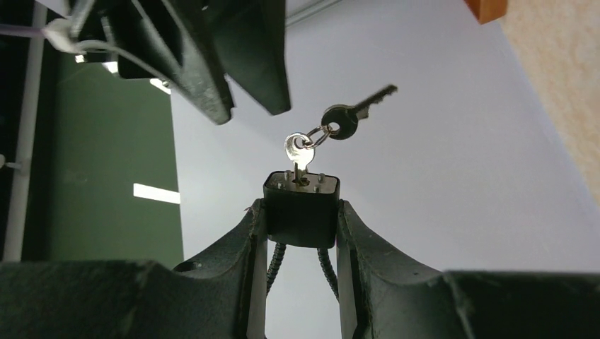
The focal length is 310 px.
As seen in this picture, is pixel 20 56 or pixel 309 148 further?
pixel 20 56

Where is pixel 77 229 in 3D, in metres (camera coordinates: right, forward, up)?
(-1.373, 1.823, -0.361)

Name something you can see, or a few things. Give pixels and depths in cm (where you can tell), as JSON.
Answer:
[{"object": "silver key", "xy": [300, 151], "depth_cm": 13.0}, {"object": "cable lock", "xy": [301, 209]}]

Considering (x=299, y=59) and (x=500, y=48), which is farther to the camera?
(x=299, y=59)

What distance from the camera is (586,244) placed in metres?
0.550

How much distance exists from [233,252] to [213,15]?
14.3 cm

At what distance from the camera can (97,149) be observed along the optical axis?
1.875m

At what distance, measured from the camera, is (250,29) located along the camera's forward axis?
15.8 centimetres

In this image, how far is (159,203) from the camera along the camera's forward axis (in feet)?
5.445

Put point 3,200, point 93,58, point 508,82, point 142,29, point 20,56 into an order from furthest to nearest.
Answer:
1. point 20,56
2. point 3,200
3. point 508,82
4. point 93,58
5. point 142,29

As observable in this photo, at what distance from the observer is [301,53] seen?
0.862 metres

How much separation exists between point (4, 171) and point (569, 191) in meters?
2.513

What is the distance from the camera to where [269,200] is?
0.134m

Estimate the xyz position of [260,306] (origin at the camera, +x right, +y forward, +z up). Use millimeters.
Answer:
(-15, 106, -48)

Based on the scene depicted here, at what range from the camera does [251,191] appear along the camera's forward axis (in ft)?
2.720

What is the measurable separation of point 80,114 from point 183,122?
1.498 meters

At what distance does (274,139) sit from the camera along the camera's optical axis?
838 mm

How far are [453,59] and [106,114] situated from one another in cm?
199.5
